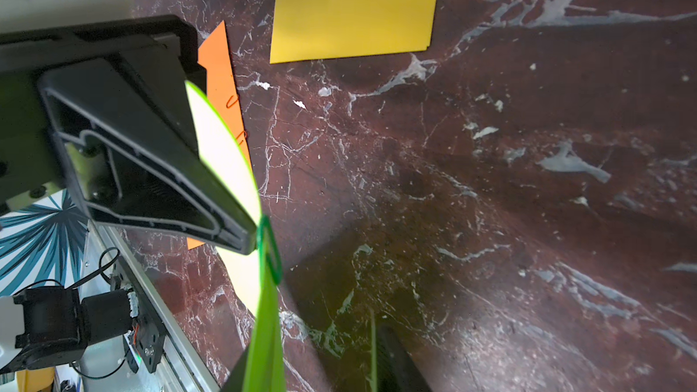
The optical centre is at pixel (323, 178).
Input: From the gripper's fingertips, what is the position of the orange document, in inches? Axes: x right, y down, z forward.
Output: (-4.2, -6.3, 8.9)
